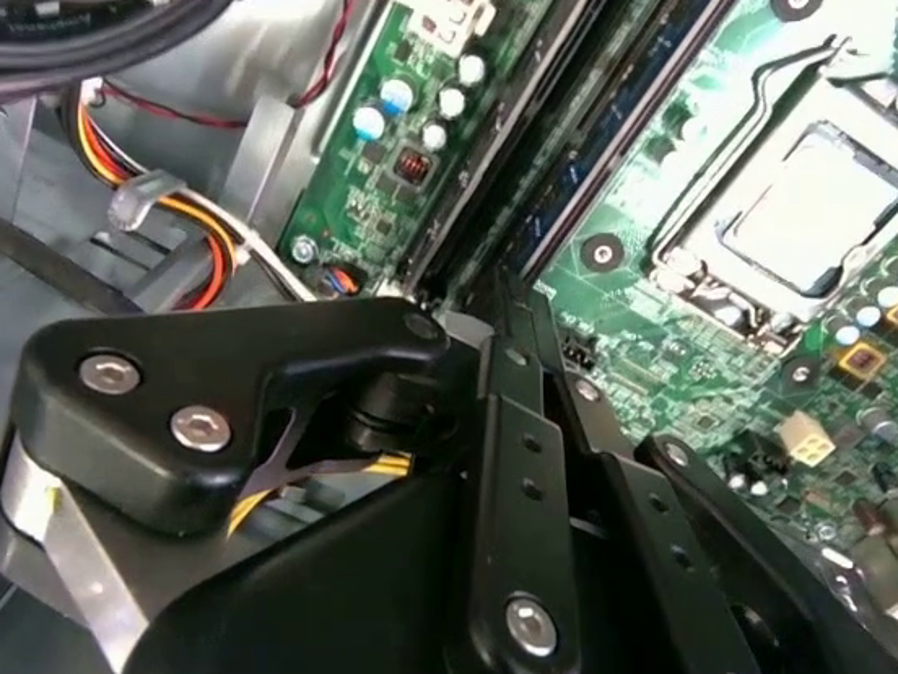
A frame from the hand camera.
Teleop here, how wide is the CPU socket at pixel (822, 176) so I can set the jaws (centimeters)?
5.3
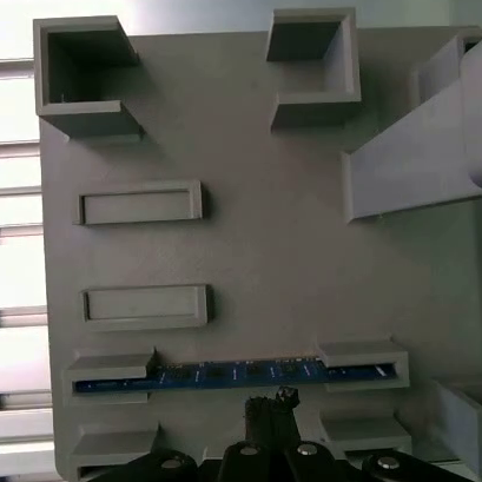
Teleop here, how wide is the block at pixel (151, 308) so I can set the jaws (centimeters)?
1.9
